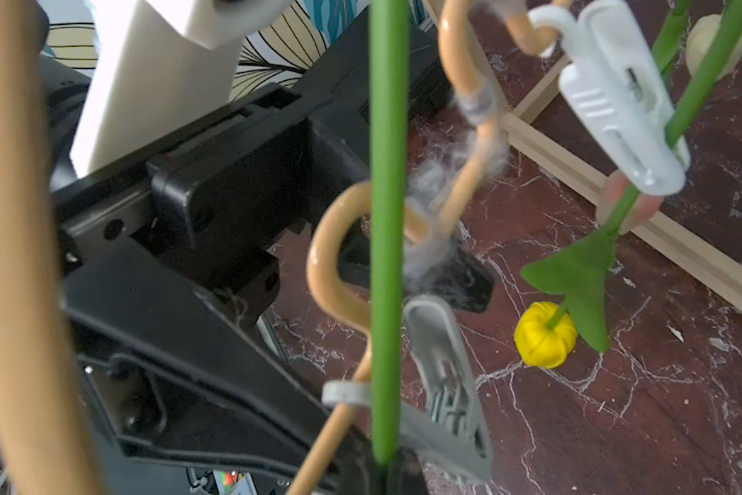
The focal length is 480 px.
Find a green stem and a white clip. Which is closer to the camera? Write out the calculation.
Green stem: pixel (385, 112), depth ≈ 6.7 cm
White clip: pixel (621, 105), depth ≈ 12.6 cm
Comparison: 6.7 < 12.6
Closer to the camera: green stem
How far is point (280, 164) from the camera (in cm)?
15.9
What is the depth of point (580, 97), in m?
0.131
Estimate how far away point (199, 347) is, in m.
0.110
